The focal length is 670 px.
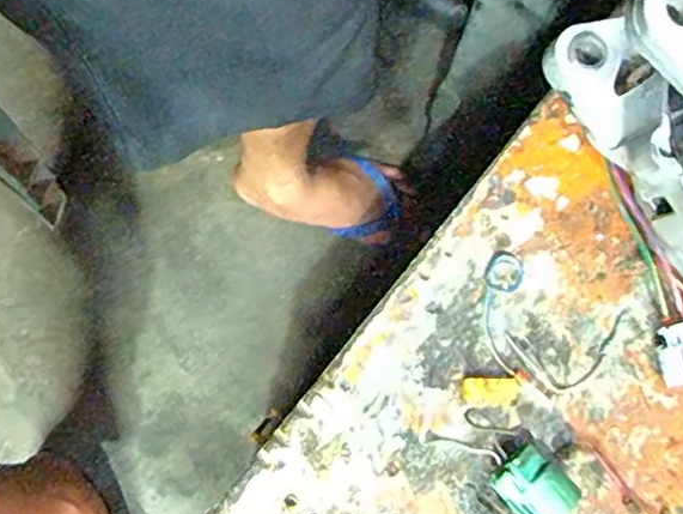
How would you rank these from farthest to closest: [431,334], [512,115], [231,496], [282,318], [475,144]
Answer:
[282,318] > [475,144] > [512,115] > [431,334] > [231,496]

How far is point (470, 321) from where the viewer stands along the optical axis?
0.31m

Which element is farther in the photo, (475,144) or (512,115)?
(475,144)

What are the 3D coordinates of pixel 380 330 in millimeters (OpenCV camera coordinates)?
(18, 33, 305)

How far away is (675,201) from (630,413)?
0.10 m

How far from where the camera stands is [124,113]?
1.578 ft

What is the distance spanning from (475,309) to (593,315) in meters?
0.06

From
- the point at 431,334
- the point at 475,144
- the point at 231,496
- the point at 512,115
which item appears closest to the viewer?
the point at 231,496

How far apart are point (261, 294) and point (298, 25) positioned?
441 mm

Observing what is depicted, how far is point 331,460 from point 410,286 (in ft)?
0.28

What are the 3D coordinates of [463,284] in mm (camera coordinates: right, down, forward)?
(57, 13, 316)

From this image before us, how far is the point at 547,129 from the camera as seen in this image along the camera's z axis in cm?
34.5

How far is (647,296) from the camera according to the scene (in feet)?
1.06

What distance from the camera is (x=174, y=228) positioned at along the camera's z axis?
822 mm

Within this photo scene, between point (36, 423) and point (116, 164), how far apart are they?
322 millimetres

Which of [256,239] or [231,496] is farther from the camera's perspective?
[256,239]

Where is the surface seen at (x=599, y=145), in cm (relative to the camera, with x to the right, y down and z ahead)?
(11.4, -4.9, 30.3)

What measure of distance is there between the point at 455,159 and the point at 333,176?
139 millimetres

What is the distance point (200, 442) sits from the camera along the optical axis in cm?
75.5

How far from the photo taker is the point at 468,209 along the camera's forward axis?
329mm

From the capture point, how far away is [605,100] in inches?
11.68

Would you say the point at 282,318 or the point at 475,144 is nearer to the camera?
the point at 475,144

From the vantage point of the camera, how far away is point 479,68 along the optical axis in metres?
0.66
